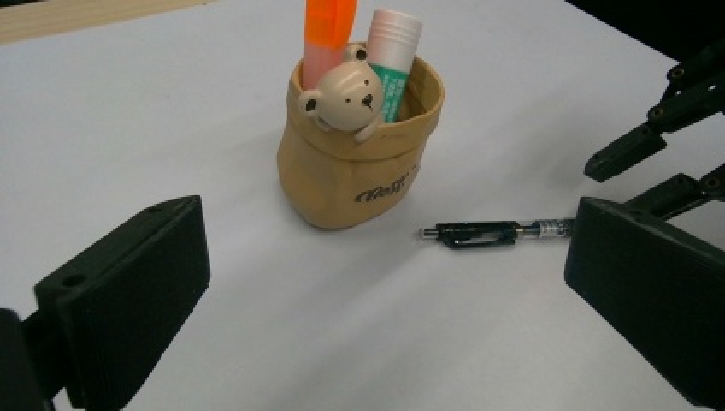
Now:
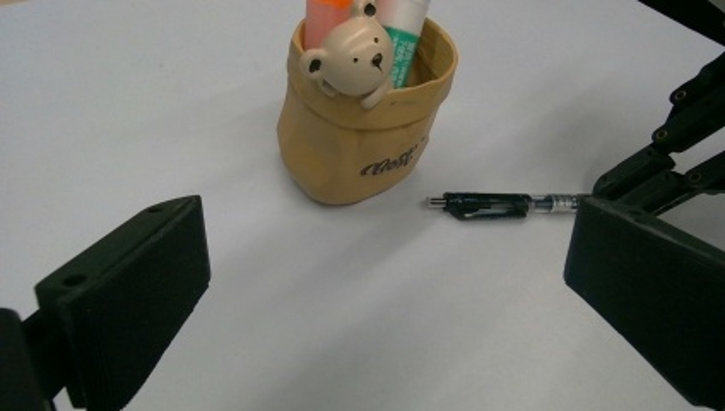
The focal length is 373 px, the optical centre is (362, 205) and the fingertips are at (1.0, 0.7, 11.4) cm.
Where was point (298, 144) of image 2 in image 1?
[296, 173]
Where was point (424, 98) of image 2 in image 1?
[413, 131]
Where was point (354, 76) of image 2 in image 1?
[347, 114]
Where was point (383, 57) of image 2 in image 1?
[373, 97]
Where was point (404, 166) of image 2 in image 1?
[396, 193]
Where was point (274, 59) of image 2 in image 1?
[275, 90]
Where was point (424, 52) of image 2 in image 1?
[414, 86]
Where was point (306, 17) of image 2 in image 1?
[304, 58]
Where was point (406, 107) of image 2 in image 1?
[396, 139]
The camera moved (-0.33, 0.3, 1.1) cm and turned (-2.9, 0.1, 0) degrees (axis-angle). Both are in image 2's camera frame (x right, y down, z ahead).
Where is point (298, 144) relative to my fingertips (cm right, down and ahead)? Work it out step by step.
Same point in image 1: (296, 173)
Lens distortion: small, but the parallax is too slight for a reliable depth
Estimated depth ≈ 18.5 cm
Right of the camera = (x - centre x) × depth / focal length = (298 - 362) × 18.5 / 373 = -3.2 cm
Down from the camera = (y - centre y) × depth / focal length = (144 - 205) × 18.5 / 373 = -3.0 cm
From the fingertips = (right, down, depth) - fingertips = (-3.2, -3.0, 18.5) - (1.0, 0.7, 11.4) = (-4.2, -3.7, 7.1) cm
Between the fingers? no
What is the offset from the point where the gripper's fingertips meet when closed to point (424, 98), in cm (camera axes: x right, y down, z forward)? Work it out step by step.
Same point in image 1: (413, 131)
Lens distortion: small
Corrected for the turn = (413, 131) rotated by (2.9, -0.1, 0) degrees = (413, 111)
Parallax in y = 111 - 98 = 13 px
Pixels from centre = 111 - 205 = -94 px
Depth = (focal length × move down - pixels from centre × move ahead) / parallax = (373 × 0.3 - (-94) × 1.1) / 13 = (111.9 - (-103.4)) / 13 = 215.3 / 13 = 16.6 cm
Right of the camera = (x - centre x) × depth / focal length = (424 - 362) × 16.6 / 373 = 2.8 cm
Down from the camera = (y - centre y) × depth / focal length = (98 - 205) × 16.6 / 373 = -4.8 cm
From the fingertips = (right, down, depth) - fingertips = (2.8, -4.8, 16.6) - (1.0, 0.7, 11.4) = (1.8, -5.5, 5.2) cm
Between the fingers? no
